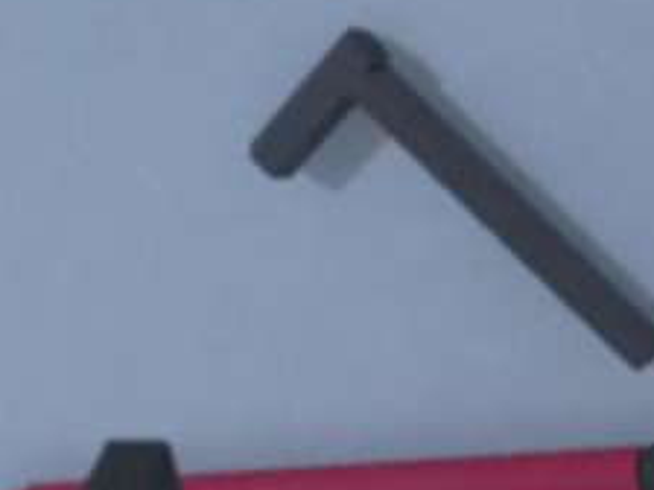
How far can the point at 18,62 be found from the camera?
17.0cm

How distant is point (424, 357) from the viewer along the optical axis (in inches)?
6.45

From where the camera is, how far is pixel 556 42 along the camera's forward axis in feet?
0.459

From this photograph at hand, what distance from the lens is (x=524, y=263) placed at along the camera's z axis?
146mm

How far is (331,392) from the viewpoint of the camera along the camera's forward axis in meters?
0.172

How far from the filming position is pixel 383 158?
15.4 cm

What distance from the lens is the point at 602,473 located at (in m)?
0.152

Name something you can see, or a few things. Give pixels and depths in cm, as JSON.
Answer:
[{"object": "hex key", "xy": [459, 173], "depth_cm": 14.5}, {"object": "pen", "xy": [421, 488], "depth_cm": 16.3}]

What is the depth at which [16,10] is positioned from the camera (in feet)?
0.548
